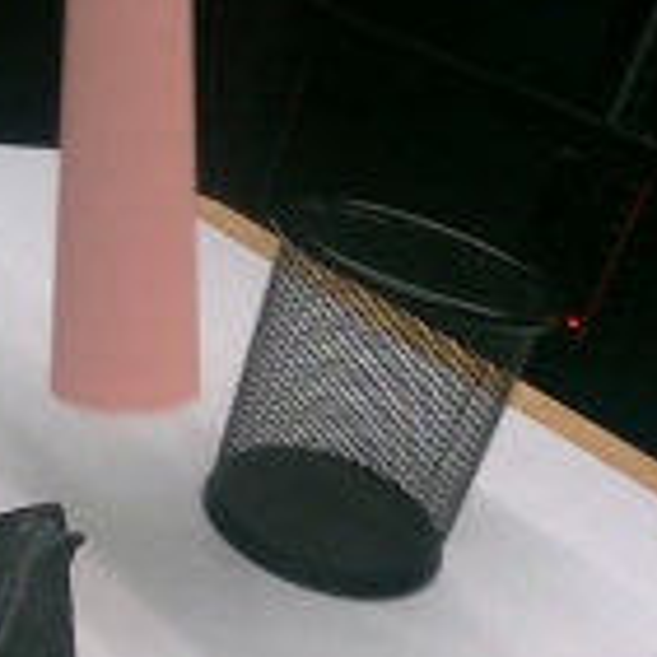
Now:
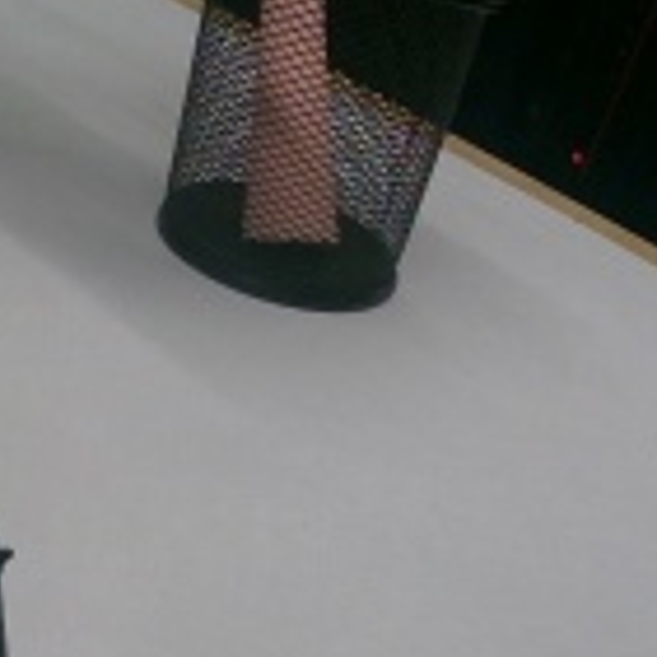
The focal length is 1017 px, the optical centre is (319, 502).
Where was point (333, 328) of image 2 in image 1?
[378, 614]
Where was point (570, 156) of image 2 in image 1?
[566, 323]
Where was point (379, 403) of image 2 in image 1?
out of view
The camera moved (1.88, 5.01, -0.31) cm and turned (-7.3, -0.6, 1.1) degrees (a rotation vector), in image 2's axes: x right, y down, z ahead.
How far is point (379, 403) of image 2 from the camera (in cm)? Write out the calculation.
Match in image 1: out of view, so can't triangulate
Depth ≈ 28.4 cm
